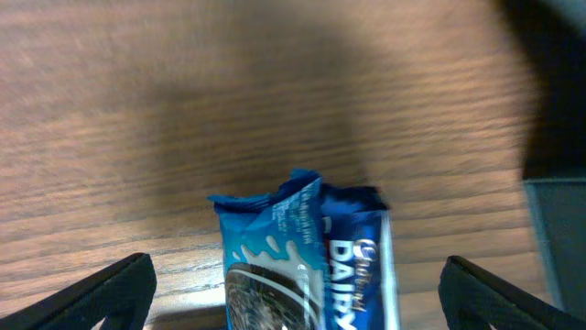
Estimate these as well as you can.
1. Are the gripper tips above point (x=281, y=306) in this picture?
yes
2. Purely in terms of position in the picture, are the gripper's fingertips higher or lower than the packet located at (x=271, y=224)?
lower
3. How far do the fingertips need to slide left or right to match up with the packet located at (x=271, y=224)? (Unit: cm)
left: 0.8 cm
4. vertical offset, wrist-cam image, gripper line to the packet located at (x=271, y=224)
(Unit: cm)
up: 0.4 cm
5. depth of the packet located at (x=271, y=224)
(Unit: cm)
11.1 cm
